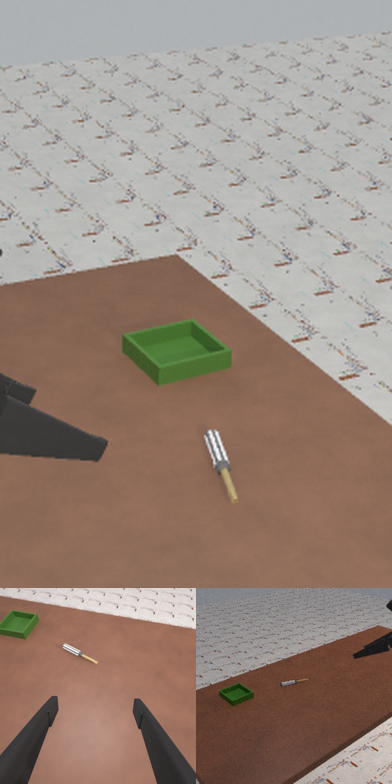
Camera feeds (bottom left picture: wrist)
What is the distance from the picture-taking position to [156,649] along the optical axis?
48.0cm

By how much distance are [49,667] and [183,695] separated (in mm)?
354

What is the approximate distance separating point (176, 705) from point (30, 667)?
0.39 meters

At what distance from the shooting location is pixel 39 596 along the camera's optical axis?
2.16 meters

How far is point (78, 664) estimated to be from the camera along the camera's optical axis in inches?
17.70

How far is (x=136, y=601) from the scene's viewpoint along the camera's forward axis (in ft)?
6.88

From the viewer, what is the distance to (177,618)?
1.90m

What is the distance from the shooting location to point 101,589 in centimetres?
225.9

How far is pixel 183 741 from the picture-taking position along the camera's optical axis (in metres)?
0.34

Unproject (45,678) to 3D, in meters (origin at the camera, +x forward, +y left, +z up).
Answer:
(0.426, 0.136, 0.021)

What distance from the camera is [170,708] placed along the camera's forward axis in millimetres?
376

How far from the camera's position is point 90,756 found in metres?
0.32

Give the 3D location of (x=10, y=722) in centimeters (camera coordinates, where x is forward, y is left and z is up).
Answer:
(36.2, 19.3, -8.0)

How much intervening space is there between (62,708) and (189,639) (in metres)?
0.44

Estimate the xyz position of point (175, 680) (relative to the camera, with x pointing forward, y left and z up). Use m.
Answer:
(0.419, -0.202, 0.015)
